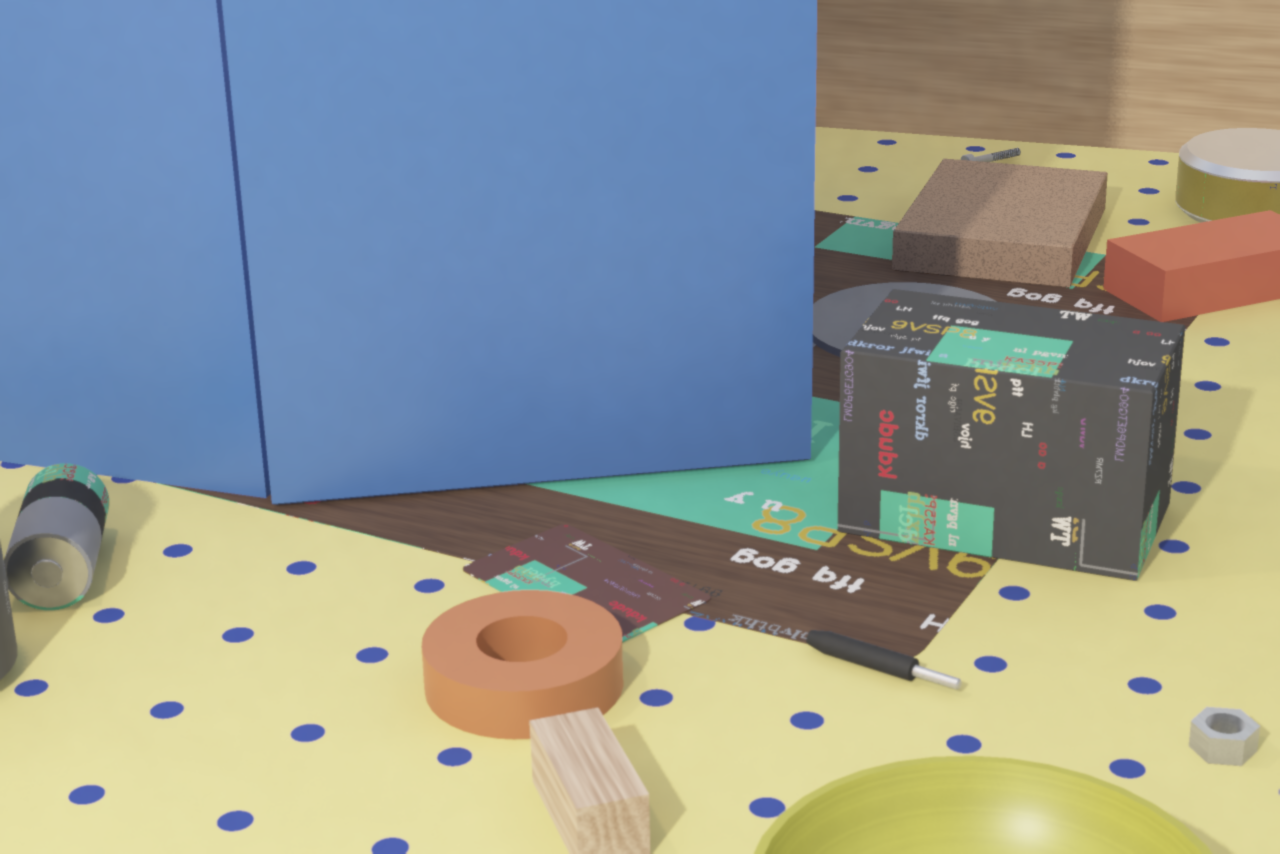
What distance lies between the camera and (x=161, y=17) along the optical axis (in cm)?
84.3

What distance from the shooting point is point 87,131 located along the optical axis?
0.88m

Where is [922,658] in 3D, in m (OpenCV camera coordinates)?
(0.101, 0.083, 0.793)

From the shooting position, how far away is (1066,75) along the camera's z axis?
4.860 feet

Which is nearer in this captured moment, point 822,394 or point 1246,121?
point 822,394

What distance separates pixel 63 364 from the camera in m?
0.93

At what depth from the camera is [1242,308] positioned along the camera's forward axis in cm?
109.0

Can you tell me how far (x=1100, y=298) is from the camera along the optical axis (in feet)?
3.62

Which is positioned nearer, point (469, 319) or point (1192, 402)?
point (469, 319)

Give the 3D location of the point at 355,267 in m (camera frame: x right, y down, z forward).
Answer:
(-0.112, -0.063, 0.872)

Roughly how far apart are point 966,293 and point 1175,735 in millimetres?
398

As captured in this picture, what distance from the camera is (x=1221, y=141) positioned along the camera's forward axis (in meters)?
1.22

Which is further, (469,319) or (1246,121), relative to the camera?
(1246,121)

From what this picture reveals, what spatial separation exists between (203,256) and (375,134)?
90mm

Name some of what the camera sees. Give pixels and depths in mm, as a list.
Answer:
- bolt (993, 155): 1297 mm
- battery (57, 537): 825 mm

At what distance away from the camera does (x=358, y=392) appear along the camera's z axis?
894mm

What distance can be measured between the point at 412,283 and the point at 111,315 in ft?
0.43

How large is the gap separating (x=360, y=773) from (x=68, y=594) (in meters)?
0.17
